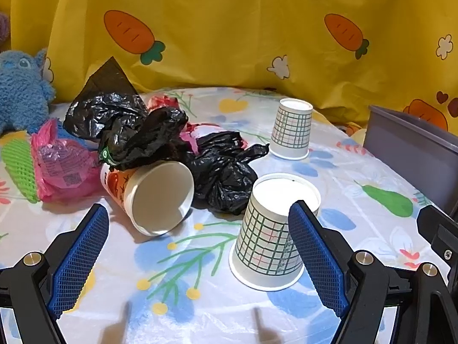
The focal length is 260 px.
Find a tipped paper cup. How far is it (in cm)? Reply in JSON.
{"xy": [154, 195], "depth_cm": 21.7}
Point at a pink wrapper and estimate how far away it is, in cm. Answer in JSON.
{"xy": [62, 166], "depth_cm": 21.6}
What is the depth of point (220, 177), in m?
0.249
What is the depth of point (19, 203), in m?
0.245
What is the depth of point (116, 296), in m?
0.163
